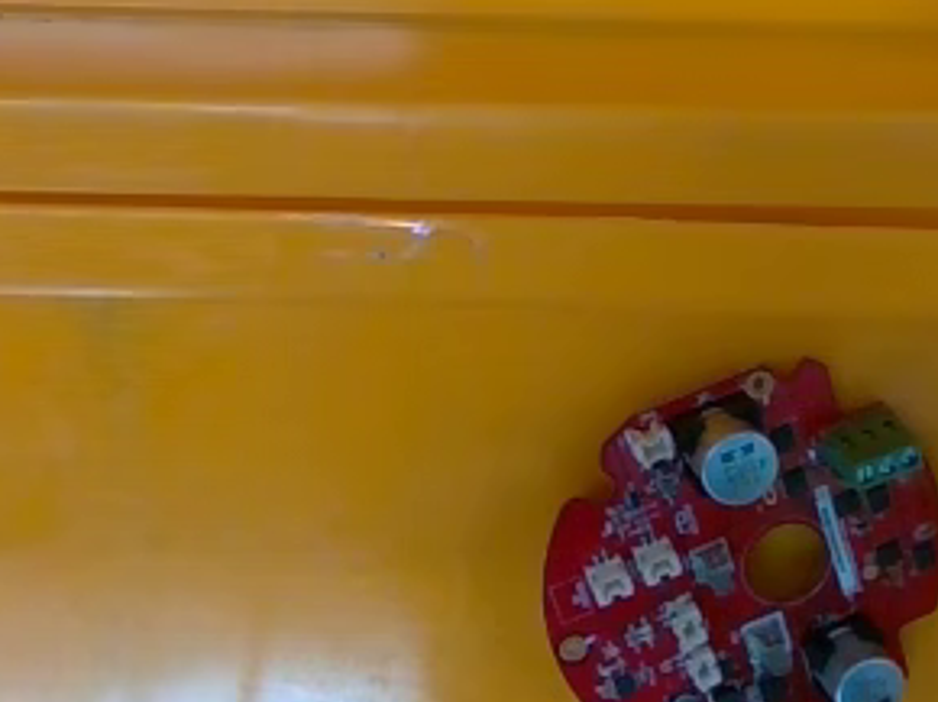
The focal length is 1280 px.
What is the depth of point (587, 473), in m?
0.276
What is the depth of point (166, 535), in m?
0.276
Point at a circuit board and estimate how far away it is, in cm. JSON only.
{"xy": [664, 603], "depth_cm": 27.1}
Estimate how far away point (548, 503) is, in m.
0.278
